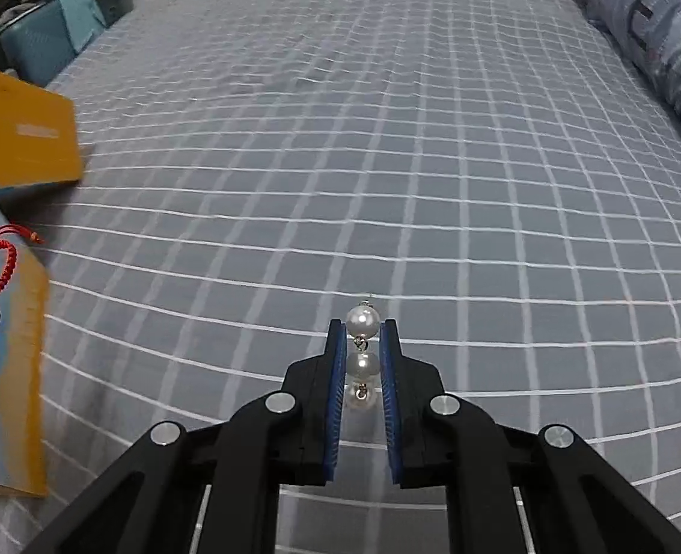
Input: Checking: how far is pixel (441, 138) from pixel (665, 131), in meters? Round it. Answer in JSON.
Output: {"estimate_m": 0.43}
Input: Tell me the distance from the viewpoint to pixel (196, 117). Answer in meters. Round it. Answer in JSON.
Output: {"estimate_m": 0.48}
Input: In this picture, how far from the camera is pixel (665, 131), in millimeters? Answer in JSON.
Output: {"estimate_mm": 402}
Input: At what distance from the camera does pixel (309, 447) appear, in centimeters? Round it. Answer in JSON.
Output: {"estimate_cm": 7}
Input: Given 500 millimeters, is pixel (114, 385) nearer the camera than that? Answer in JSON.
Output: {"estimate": true}
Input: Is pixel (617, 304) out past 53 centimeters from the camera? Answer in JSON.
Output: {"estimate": false}
